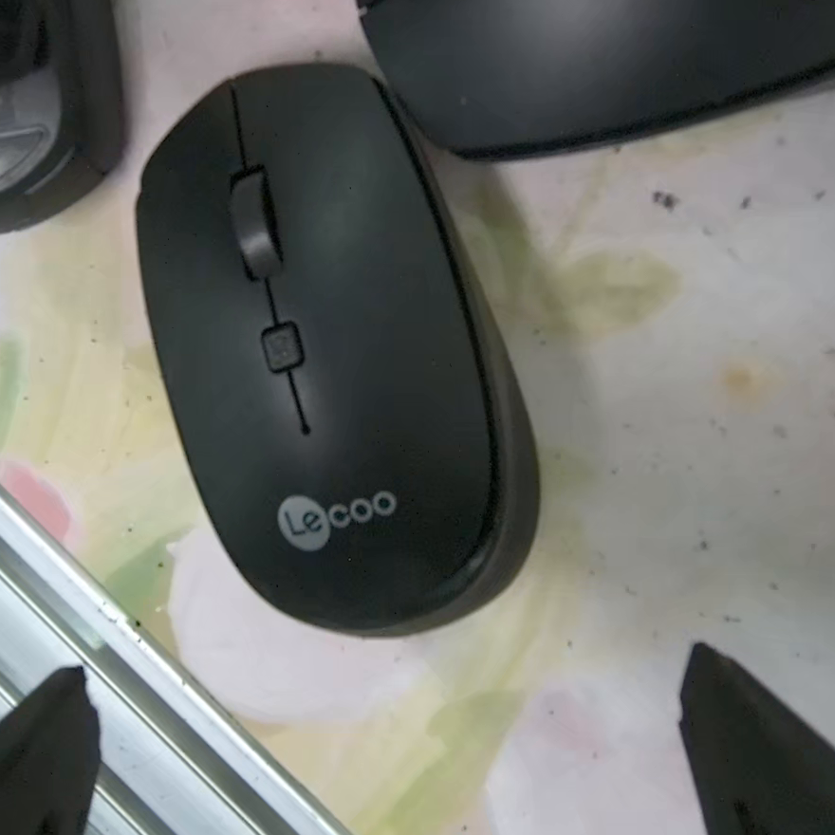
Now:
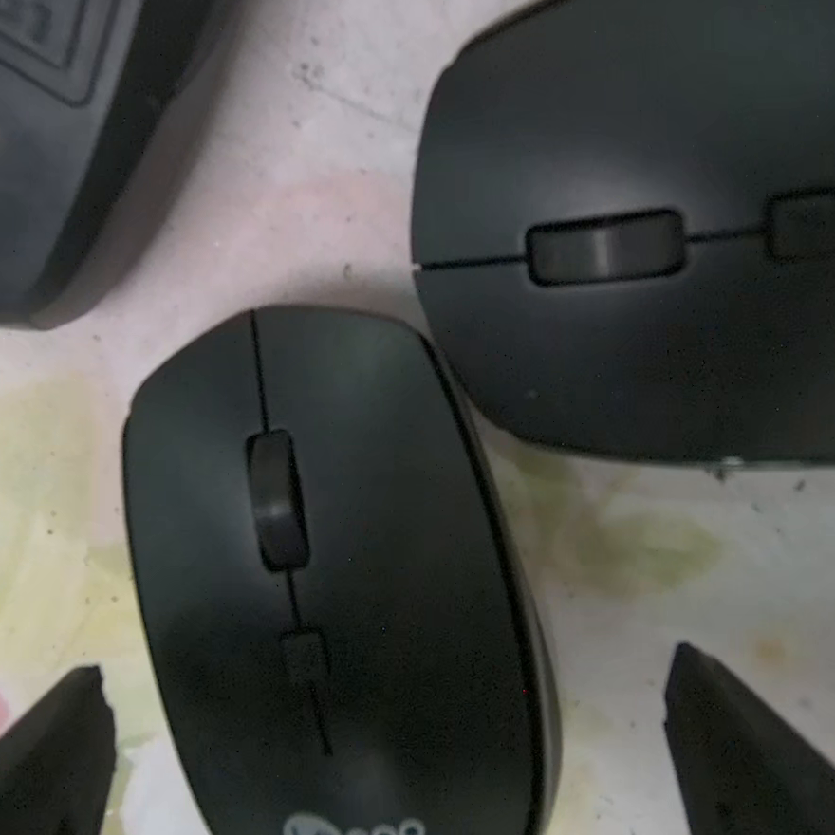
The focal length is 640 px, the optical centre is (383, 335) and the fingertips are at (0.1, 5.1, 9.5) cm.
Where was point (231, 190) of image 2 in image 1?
out of view
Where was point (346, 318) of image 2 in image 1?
[309, 70]
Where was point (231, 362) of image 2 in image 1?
[216, 121]
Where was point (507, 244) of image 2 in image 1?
out of view
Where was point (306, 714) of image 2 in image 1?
[287, 401]
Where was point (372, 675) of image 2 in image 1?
[340, 359]
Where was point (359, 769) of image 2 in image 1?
[335, 445]
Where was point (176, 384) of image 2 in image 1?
[172, 150]
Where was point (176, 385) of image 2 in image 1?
[173, 150]
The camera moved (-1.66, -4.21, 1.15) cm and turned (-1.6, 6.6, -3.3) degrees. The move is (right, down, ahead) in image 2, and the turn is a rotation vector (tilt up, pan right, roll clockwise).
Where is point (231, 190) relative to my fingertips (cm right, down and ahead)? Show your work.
Match in image 1: out of view, so can't triangulate
Depth by eye ≈ 10.2 cm
Right of the camera = (x − centre x) × depth ÷ focal length = (231 − 383) × 10.2 ÷ 640 = -2.4 cm
Down from the camera = (y − centre y) × depth ÷ focal length = (190 − 335) × 10.2 ÷ 640 = -2.3 cm
From the fingertips = (right, down, depth) − fingertips = (-2.4, -2.3, 10.2) − (0.1, 5.1, 9.5) = (-2.5, -7.4, 0.7) cm
Would closing now pinch that exact spot? no
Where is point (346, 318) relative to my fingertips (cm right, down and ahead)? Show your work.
Match in image 1: (309, 70)
Lens distortion: small
With the camera's turn undone = (309, 70) rotated by (1.6, -6.6, 3.3) degrees = (248, 37)
Disparity in y = 37 − 318 = -281 px
Pixels from centre = 37 − 335 = -298 px
Depth = (focal length × move down − pixels from centre × move ahead) ÷ disparity = (640 × (-4.21) − (-298) × 1.15) ÷ (-281) = (-2694.4 − (-342.7)) ÷ (-281) = -2351.7 ÷ (-281) = 8.4 cm
Right of the camera = (x − centre x) × depth ÷ focal length = (346 − 383) × 8.4 ÷ 640 = -0.5 cm
Down from the camera = (y − centre y) × depth ÷ focal length = (318 − 335) × 8.4 ÷ 640 = -0.2 cm
From the fingertips = (right, down, depth) − fingertips = (-0.5, -0.2, 8.4) − (0.1, 5.1, 9.5) = (-0.6, -5.3, -1.1) cm
Would closing now pinch that exact spot? no
